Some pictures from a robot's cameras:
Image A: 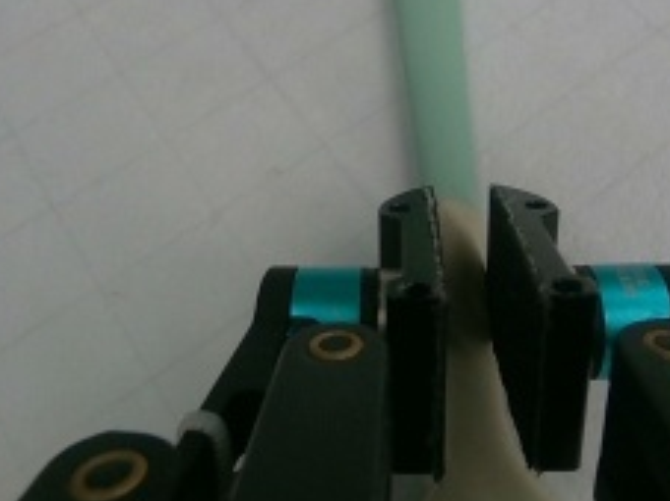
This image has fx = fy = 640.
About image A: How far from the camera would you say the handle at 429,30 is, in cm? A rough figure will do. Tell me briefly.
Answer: 13 centimetres or so.
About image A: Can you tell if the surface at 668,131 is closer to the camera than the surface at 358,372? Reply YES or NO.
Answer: NO.
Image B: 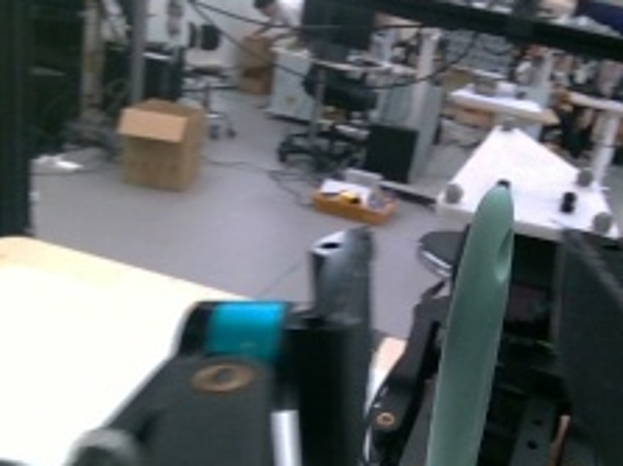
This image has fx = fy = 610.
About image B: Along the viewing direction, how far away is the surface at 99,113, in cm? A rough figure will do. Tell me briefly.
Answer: Looks like 376 centimetres.
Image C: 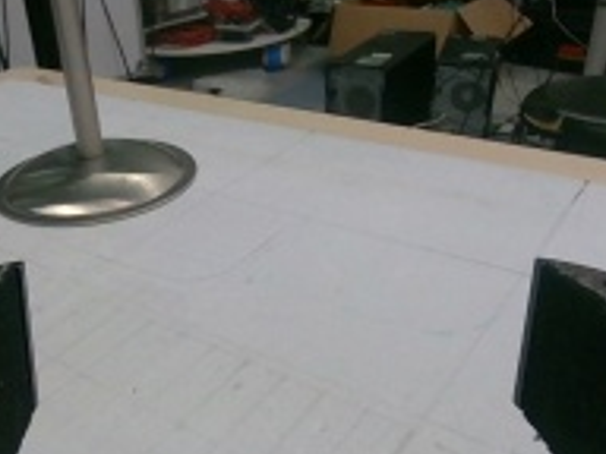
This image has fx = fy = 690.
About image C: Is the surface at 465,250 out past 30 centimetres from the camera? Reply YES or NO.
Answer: YES.
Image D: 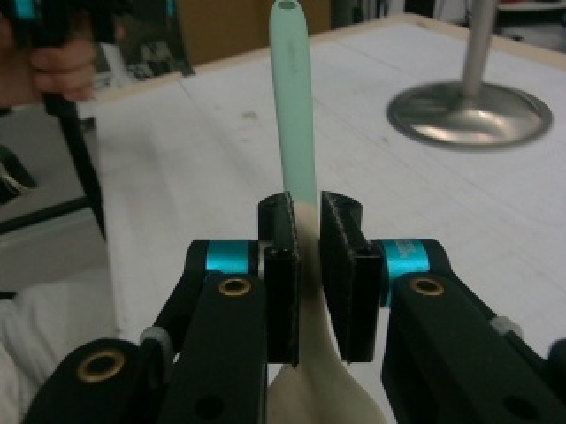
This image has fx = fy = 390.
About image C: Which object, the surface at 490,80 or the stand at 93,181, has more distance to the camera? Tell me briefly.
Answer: The surface at 490,80 sits farther back.
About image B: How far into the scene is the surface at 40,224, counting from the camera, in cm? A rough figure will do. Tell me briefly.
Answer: It's roughly 244 centimetres from the lens.
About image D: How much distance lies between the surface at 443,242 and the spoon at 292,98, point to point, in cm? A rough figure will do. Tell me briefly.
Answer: The distance is about 18 centimetres.
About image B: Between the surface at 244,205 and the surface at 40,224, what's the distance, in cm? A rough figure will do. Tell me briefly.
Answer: Approximately 89 centimetres.
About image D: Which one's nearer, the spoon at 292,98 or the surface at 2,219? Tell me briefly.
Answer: Should be the spoon at 292,98.
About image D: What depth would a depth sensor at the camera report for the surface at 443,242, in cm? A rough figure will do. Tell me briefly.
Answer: It's roughly 26 centimetres from the lens.
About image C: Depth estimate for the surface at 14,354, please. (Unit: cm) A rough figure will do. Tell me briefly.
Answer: That's 9 centimetres.
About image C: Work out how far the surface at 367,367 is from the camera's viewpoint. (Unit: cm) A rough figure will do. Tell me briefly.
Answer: That's 30 centimetres.
